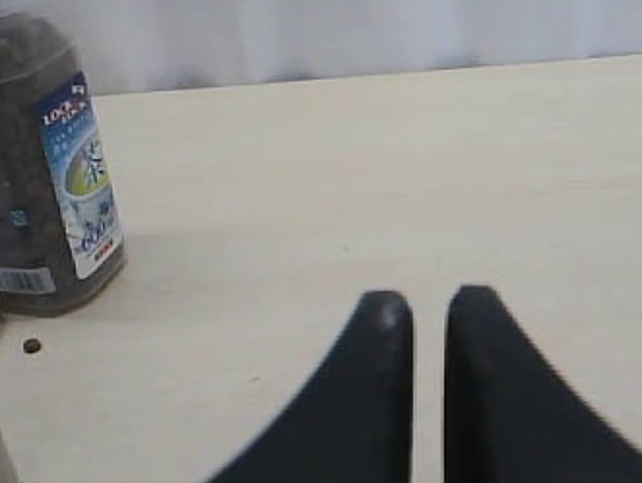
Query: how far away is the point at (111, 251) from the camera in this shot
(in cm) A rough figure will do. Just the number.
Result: 51
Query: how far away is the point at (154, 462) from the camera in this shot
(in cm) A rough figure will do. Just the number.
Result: 40
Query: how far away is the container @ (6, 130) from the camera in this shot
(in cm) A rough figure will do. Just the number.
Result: 44
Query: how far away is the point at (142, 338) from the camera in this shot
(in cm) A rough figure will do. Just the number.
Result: 47
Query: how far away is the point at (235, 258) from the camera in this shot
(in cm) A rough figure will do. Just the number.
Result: 52
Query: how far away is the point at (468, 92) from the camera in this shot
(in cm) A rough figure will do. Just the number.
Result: 66
